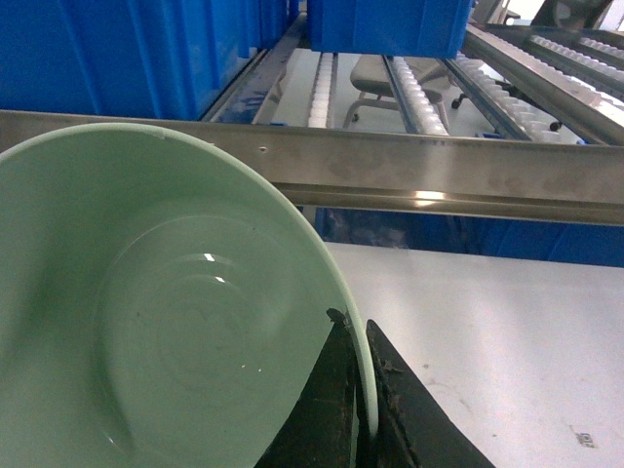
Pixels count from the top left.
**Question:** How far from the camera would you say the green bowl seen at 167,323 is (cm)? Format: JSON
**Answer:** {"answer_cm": 13}

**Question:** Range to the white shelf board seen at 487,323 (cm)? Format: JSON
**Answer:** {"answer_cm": 48}

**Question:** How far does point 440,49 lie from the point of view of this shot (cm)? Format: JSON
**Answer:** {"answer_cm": 83}

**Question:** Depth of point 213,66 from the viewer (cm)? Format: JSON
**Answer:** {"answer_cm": 49}

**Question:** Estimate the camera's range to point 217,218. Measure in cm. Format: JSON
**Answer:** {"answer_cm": 12}

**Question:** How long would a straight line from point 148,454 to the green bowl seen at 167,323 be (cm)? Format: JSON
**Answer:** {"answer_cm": 4}

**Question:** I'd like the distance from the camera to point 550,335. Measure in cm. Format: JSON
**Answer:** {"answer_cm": 47}

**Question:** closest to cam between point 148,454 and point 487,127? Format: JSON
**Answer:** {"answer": "point 148,454"}

